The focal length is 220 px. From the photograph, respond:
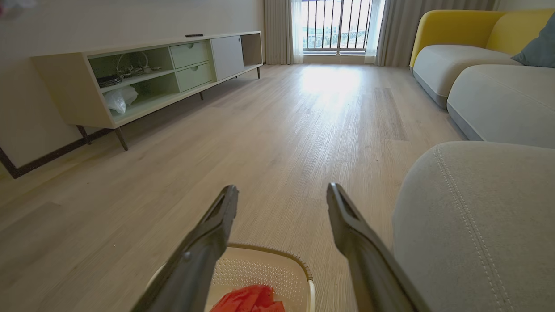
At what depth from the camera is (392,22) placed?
2790 millimetres

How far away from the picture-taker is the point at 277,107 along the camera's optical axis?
5.667 feet

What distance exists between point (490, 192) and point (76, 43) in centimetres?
184.2

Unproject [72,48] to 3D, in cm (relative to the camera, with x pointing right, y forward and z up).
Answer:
(-114.7, 120.5, 60.0)

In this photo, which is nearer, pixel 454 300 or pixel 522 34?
pixel 454 300

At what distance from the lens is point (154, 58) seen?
1429 mm

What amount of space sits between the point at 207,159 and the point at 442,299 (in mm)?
1019

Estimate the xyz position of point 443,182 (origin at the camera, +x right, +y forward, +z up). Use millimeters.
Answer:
(292, 387, -46)

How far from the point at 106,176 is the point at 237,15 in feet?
7.90

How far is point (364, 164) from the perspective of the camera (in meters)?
1.00

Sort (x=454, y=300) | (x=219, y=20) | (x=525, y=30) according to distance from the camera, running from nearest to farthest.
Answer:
(x=454, y=300) → (x=525, y=30) → (x=219, y=20)

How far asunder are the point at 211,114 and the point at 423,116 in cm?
148.5

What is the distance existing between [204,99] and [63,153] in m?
1.10

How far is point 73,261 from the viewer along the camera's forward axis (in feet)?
2.15

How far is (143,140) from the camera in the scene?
1365 mm

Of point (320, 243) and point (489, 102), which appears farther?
point (489, 102)

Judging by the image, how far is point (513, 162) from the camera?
1.174 feet

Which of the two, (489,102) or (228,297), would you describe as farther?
(489,102)

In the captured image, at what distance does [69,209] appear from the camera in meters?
0.86

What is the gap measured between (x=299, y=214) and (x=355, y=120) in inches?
35.48

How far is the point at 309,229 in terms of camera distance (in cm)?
70.5

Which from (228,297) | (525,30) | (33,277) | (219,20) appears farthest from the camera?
(219,20)

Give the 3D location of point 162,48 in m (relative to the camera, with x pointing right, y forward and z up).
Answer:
(-0.716, 1.382, 0.669)
